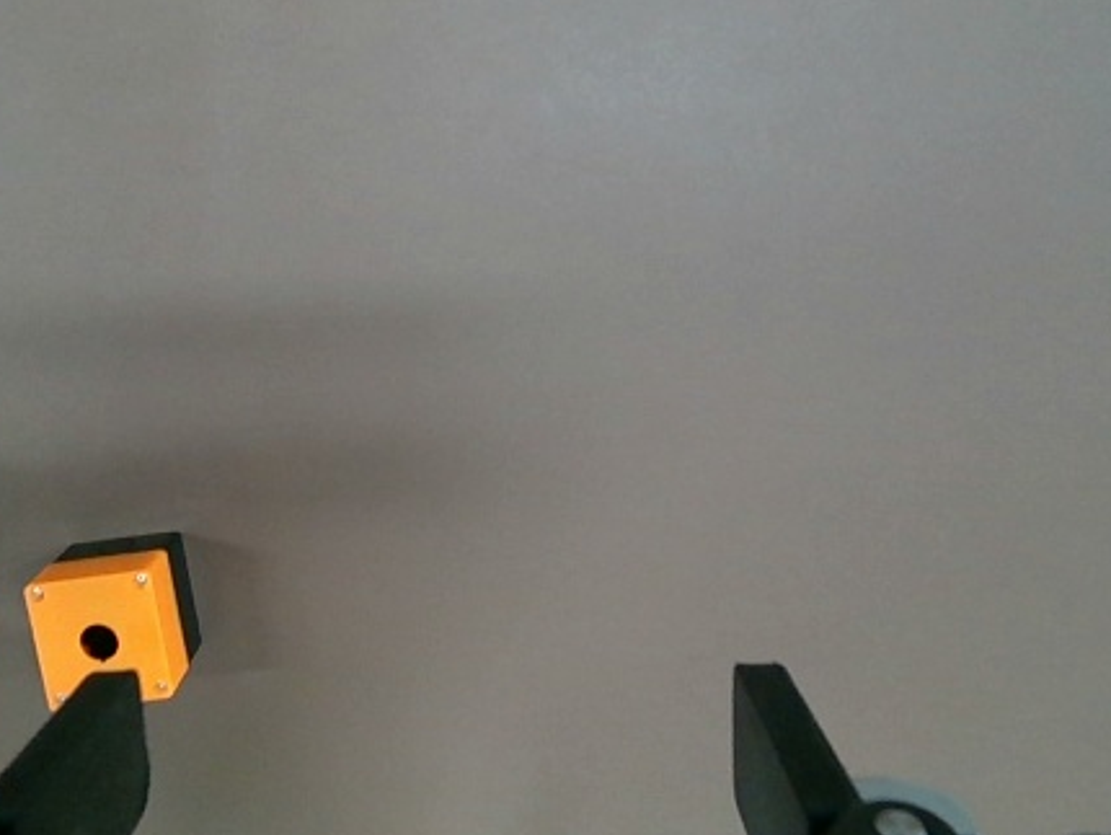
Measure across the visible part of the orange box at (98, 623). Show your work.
Physical span ≈ 8.7 cm
Edges: (32, 631), (191, 613)
Span in pixels = √((191 − 32)² + (631 − 613)²) = 160 px
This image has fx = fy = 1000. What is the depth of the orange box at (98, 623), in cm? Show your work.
Depth = focal length × physical span ÷ span in pixels = 1000 × 8.7 ÷ 160 = 54.4 cm
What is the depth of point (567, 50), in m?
0.580
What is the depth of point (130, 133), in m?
0.581
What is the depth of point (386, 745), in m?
0.645
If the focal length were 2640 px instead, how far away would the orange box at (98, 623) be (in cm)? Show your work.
Depth = focal length × physical span ÷ span in pixels = 2640 × 8.7 ÷ 160 = 143.5 cm
